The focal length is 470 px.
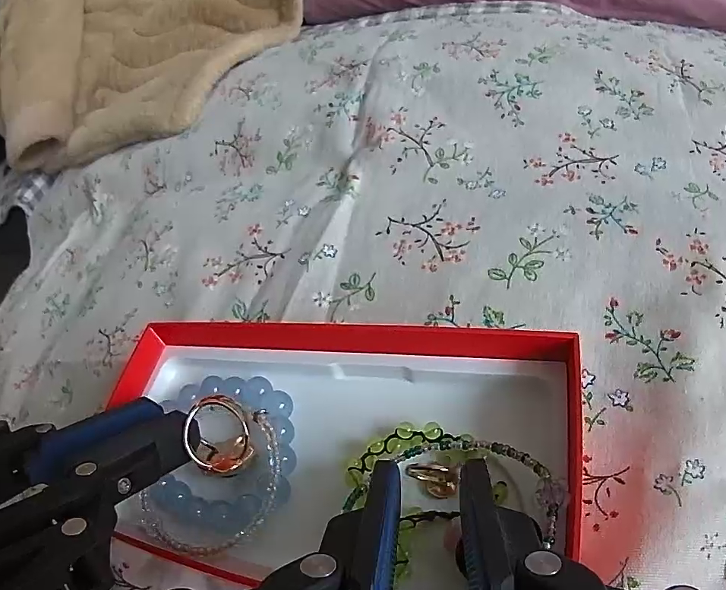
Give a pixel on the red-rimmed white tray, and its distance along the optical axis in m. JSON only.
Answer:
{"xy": [363, 337], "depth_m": 0.167}

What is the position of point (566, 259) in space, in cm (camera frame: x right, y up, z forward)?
(10.3, 2.0, 22.3)

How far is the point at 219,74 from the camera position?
45.2 cm

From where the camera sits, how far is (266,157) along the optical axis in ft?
1.220

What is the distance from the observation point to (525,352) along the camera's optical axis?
5.83 inches

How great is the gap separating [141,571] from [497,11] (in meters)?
0.534

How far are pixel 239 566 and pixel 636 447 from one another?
155 mm

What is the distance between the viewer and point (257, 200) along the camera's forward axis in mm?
331

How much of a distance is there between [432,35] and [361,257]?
0.836 feet

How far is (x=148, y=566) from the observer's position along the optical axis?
0.173 m

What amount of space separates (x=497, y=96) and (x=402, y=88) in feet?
0.240

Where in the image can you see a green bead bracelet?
(405, 436)

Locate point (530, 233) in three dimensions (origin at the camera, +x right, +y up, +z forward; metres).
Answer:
(0.089, 0.035, 0.239)

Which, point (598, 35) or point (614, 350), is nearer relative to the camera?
point (614, 350)

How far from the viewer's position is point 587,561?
0.131 meters

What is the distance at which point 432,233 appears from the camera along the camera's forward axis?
25.9cm

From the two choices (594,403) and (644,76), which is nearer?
(594,403)

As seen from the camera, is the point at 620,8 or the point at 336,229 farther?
the point at 620,8

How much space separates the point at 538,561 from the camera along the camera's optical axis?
0.224 feet

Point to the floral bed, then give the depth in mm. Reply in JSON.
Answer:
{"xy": [674, 223], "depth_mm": 214}
